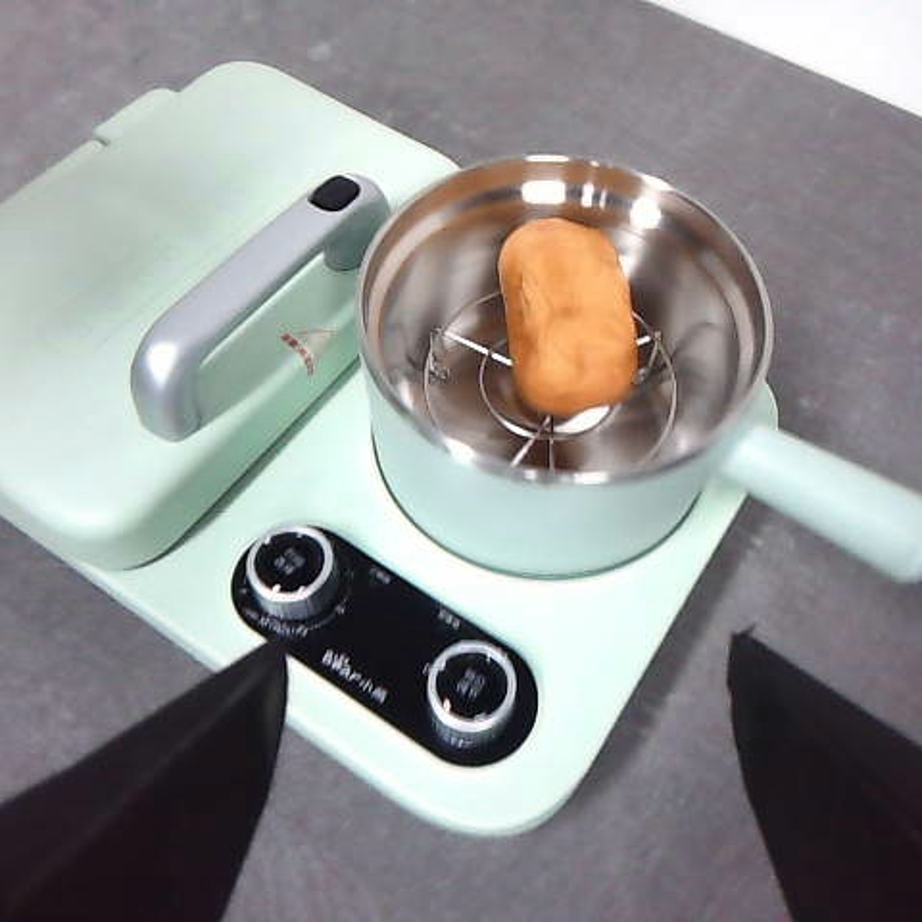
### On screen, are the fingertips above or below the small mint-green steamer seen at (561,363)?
Below.

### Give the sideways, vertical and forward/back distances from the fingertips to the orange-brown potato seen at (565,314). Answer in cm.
Right: 2.2 centimeters, up: 0.5 centimeters, forward: 22.1 centimeters.

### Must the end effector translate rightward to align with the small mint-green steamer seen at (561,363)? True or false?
True.

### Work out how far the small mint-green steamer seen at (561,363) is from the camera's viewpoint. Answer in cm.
32.2 centimeters.

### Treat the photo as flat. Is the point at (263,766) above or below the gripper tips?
Below.

